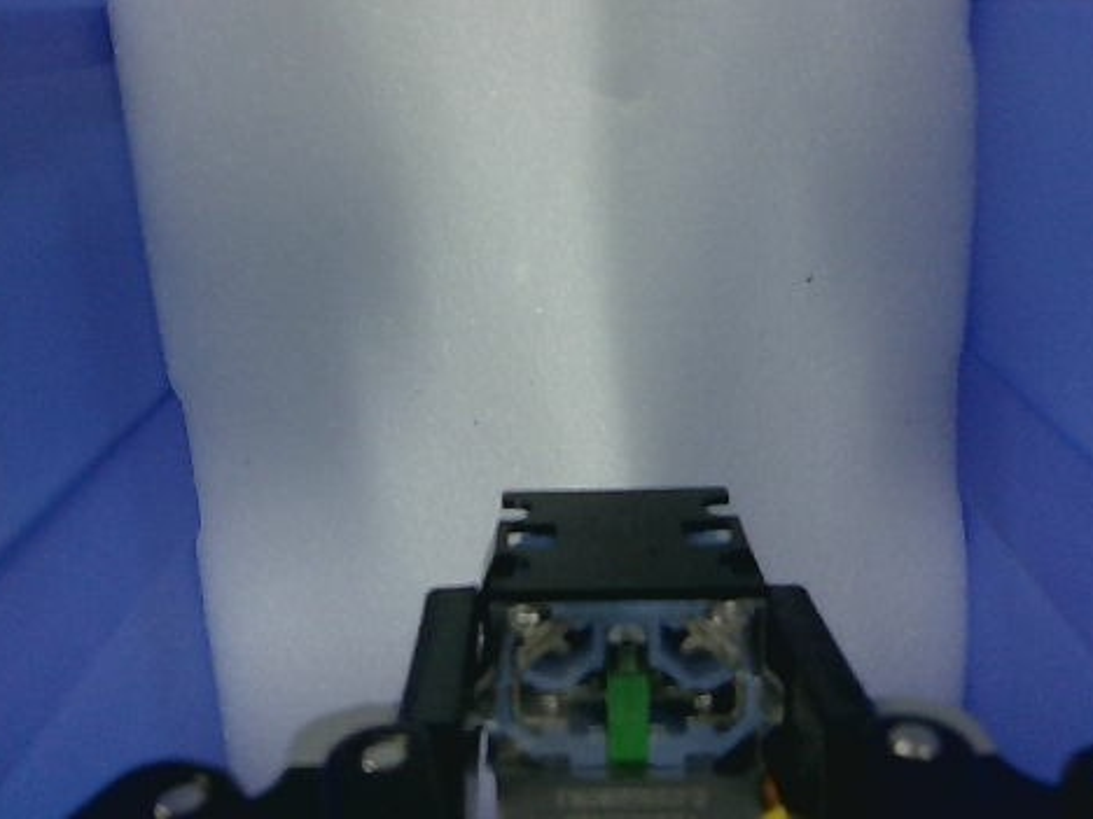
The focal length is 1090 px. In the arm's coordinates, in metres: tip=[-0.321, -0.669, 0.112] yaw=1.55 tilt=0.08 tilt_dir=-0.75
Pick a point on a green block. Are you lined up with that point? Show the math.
Green block: pixel (622, 691)
Spot straight below the gripper: (614, 649)
Gap right in the picture ~ 0.000 m
Gap up in the picture ~ 0.008 m, after correcting for the viewing angle (in raw pixels, the point is below the landing spot)
Picture right, in the arm's axes = (cos(yaw), sin(yaw)) = (cos(1.55), sin(1.55)) = (0.021, 1.000)
Picture up, in the arm's axes = (-sin(yaw), cos(yaw)) = (-1.000, 0.021)
Move = gap right * picture right + gap up * picture up = 0.000 * (0.021, 1.000) + 0.008 * (-1.000, 0.021) = (-0.008, 0.000) m
New position = tip + move = (-0.321, -0.669) + (-0.008, 0.000) = (-0.329, -0.669) m
Distance to move = sqrt((-0.008)**2 + 0.000**2) = 0.008 m
Lined up (within 0.02 m)? 0.008 < 0.02, so yes
